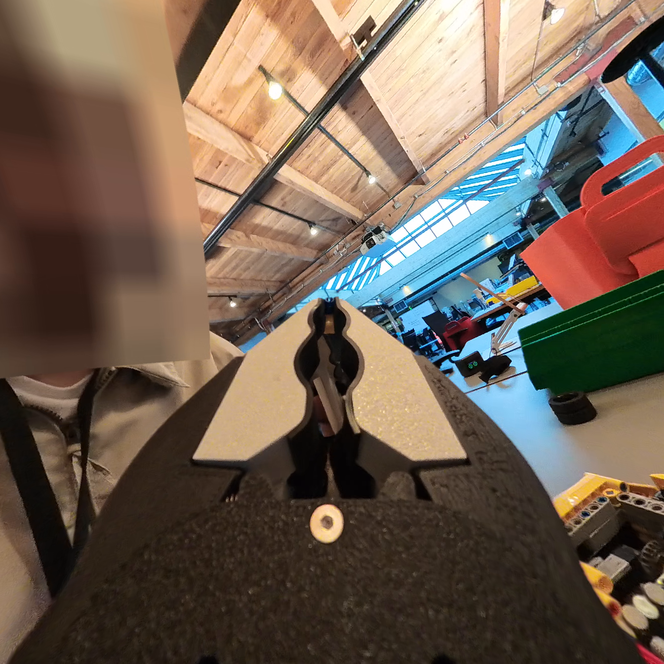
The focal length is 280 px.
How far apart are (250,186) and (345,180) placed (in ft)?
6.086

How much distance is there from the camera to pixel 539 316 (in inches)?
52.94

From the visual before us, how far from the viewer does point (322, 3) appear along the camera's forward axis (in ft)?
6.351

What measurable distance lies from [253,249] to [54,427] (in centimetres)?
431.0

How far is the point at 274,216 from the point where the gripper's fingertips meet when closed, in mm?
4560

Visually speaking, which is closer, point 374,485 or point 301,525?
point 301,525

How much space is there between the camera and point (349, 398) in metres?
0.081

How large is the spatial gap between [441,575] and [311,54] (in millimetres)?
3428

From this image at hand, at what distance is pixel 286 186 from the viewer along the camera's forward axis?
376.8 centimetres

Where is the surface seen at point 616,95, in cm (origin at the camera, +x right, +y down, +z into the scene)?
(379.1, -315.1, 370.8)

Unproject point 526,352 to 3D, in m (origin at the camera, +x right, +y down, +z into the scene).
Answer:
(0.315, 0.034, 0.451)

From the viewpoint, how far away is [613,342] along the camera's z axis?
1.305 feet

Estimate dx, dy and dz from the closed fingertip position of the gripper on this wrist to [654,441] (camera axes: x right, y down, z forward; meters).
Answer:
(0.320, 0.124, 0.124)

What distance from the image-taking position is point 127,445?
28.7 centimetres

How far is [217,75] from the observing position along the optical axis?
7.346 feet

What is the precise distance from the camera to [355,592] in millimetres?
42

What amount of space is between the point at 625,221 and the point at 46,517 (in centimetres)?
90.2

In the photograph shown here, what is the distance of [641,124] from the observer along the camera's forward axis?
3.651 meters

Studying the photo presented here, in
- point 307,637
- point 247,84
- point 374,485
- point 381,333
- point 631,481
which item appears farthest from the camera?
point 247,84

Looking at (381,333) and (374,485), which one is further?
(374,485)

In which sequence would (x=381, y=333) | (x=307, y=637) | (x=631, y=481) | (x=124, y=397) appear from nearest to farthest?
1. (x=307, y=637)
2. (x=381, y=333)
3. (x=631, y=481)
4. (x=124, y=397)

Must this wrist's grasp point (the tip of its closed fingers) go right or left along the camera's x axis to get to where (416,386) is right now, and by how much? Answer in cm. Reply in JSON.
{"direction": "right", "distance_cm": 2.6}

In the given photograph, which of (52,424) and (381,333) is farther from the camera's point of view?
(52,424)

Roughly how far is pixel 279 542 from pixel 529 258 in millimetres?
1060

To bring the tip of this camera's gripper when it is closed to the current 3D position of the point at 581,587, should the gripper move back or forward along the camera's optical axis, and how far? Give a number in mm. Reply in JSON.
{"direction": "back", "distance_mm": 107}

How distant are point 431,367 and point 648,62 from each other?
324.1 centimetres

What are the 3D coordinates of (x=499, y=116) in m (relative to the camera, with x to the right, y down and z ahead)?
(2.554, -3.287, 4.247)
